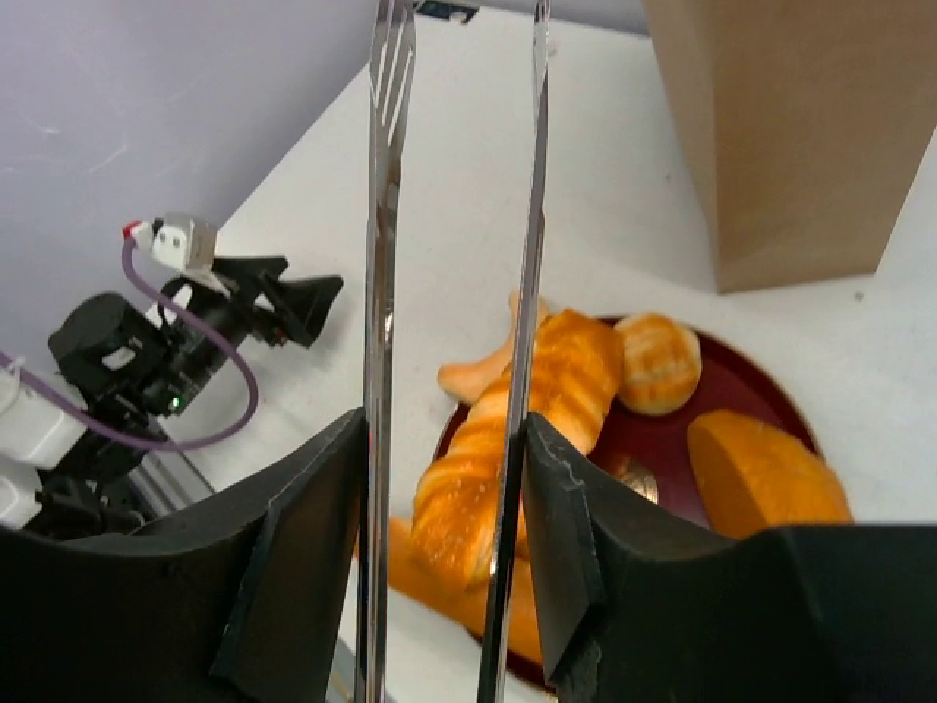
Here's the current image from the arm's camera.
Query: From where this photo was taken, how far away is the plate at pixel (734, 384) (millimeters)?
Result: 460 mm.
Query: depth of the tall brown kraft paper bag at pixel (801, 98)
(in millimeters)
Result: 314 mm, roughly.
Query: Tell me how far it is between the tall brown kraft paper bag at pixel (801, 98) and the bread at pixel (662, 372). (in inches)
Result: I get 7.9 in.
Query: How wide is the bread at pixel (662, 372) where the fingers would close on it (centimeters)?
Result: Somewhere near 5.9 cm.
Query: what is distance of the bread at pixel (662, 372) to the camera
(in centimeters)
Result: About 43.8 cm from the camera.
